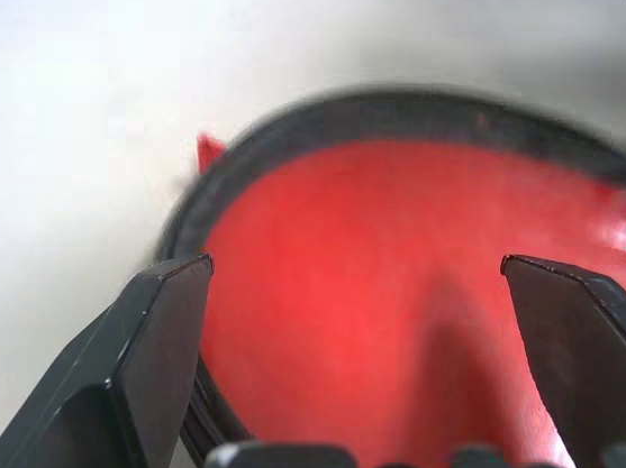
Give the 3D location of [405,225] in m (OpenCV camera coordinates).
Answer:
(0.029, -0.003, 0.141)

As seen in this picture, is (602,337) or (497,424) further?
(497,424)

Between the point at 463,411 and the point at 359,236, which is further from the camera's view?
the point at 359,236

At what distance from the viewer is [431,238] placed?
0.455 ft

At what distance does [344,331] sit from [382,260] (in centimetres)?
2.7

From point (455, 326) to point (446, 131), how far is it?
0.304 ft

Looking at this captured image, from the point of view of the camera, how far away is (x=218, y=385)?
9.5cm

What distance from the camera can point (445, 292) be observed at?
0.124 meters

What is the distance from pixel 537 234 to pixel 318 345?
0.279 ft

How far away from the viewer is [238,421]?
0.301ft

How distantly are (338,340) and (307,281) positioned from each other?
1.8cm

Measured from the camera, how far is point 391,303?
0.120m

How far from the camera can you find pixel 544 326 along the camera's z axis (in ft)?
0.279

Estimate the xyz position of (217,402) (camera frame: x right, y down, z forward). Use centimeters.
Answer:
(-2.0, 3.6, 9.3)

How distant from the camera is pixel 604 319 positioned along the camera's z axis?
2.67 inches

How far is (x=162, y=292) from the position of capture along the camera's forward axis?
0.074m

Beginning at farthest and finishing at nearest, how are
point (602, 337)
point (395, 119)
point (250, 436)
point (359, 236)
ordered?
point (395, 119), point (359, 236), point (250, 436), point (602, 337)

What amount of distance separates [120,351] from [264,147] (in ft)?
0.333

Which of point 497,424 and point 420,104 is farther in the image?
point 420,104

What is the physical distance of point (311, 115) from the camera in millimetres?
166

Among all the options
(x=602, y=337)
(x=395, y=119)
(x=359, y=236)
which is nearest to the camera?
(x=602, y=337)

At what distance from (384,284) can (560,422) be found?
2.20 inches

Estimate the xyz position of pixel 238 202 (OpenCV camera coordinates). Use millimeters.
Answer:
(-22, -9, 131)
